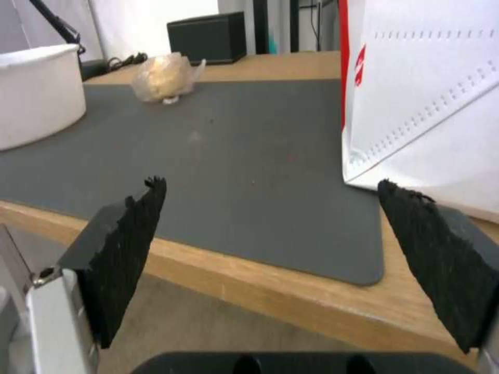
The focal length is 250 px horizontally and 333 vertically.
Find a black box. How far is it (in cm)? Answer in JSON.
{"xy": [213, 38], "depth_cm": 70.5}
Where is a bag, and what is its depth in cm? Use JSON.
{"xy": [420, 58], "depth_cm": 17.3}
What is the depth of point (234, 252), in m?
0.20
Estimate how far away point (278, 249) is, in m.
0.20
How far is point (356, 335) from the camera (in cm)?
15.9
